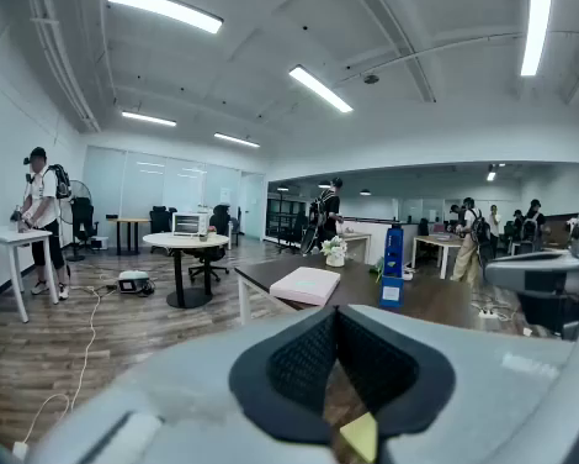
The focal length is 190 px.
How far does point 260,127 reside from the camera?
505.6cm

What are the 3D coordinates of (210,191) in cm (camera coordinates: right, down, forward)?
(-229.5, -109.5, 522.0)

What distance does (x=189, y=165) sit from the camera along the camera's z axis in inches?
186.89

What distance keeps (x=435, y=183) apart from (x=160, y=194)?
791.6cm

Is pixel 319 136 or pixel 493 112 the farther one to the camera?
pixel 319 136

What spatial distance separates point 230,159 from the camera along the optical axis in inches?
212.29

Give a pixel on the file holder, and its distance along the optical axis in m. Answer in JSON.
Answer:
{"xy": [394, 257], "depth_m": 0.803}

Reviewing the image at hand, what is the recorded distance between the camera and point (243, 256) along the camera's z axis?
431.4 cm

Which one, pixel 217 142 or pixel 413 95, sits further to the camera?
pixel 217 142

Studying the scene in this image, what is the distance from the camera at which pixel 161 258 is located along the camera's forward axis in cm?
352.9

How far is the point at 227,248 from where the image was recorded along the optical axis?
16.000 ft

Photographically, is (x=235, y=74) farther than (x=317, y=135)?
No

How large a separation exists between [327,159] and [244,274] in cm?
383.3

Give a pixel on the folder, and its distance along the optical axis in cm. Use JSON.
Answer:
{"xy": [304, 286], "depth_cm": 75.4}

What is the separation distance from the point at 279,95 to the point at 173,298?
403.9 centimetres

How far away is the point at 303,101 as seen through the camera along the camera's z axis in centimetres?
351.5

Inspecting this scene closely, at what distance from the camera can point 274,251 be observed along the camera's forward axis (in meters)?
4.92

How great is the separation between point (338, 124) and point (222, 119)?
123.32 inches

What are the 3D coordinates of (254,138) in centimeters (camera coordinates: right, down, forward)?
(-121.0, -291.7, 556.6)
